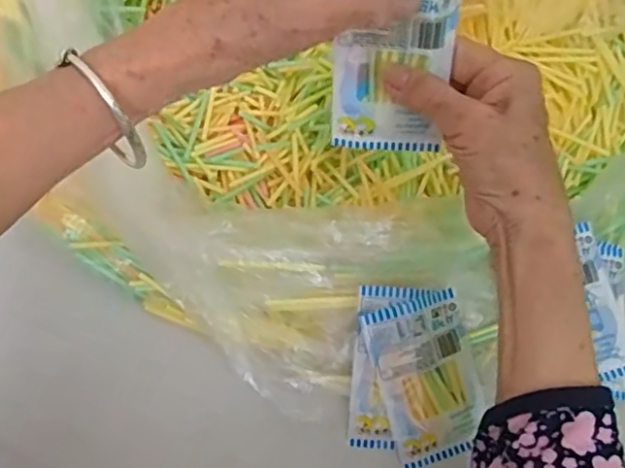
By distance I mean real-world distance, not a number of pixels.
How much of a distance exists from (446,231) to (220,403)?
0.19m

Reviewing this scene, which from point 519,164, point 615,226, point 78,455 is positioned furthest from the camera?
point 615,226

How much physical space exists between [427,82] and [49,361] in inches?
11.49

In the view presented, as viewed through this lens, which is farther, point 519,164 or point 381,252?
point 381,252

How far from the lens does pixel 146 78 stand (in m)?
0.28

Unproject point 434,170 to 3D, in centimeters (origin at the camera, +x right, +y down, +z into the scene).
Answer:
(8.9, -4.6, 44.7)

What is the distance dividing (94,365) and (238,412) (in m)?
0.10

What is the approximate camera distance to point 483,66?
328 mm

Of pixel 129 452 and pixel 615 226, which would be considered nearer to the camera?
pixel 129 452

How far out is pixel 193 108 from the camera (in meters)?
0.47

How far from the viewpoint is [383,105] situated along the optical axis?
1.175 ft

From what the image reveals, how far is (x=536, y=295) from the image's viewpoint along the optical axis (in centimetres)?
30.0

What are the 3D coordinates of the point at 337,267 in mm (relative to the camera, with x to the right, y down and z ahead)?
(16, 22, 385)

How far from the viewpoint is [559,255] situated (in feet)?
0.98

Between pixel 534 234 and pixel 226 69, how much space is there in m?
0.17

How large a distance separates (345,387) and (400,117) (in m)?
0.17

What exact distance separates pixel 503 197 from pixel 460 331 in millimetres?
114

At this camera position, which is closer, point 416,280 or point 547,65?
point 416,280

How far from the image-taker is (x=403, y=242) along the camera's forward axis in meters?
0.39

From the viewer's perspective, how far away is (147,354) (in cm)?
40.9

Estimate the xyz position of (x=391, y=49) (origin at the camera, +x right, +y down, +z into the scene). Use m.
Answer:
(0.043, -0.100, 0.340)

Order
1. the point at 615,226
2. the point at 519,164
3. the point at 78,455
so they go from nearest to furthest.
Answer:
the point at 519,164
the point at 78,455
the point at 615,226

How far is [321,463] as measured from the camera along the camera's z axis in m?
0.38
